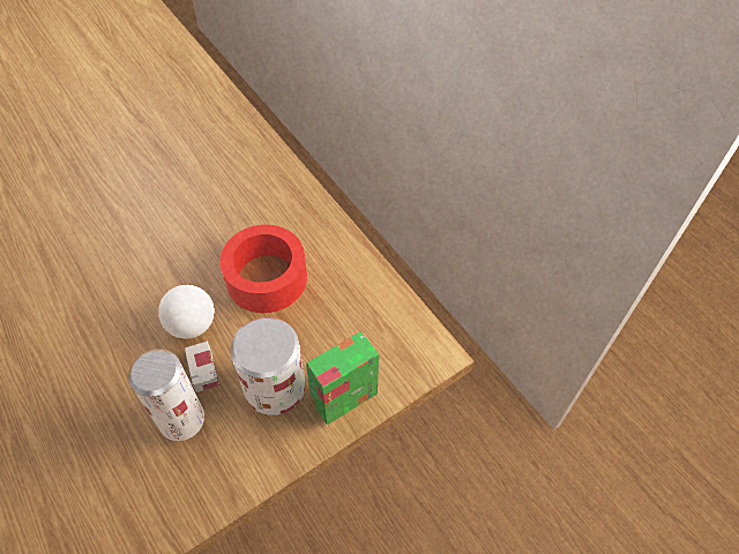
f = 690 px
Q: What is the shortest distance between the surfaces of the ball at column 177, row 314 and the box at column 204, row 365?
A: 1.0 centimeters.
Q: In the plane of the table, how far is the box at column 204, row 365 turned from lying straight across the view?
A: 71°.
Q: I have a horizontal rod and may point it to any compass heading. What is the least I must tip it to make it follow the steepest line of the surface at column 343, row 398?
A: 90°.
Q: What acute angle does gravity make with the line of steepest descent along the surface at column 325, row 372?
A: 90°.
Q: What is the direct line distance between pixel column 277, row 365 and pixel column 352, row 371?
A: 8.0 centimeters.
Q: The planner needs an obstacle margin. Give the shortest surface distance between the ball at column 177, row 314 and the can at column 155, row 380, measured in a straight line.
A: 7.0 centimeters.
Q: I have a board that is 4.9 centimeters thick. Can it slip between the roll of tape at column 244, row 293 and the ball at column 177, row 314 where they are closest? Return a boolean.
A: False
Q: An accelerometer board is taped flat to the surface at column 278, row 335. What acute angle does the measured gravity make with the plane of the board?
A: 90°.
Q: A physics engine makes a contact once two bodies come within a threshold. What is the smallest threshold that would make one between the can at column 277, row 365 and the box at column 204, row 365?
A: 3.0 centimeters.
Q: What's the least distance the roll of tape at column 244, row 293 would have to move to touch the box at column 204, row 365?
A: 6.9 centimeters.
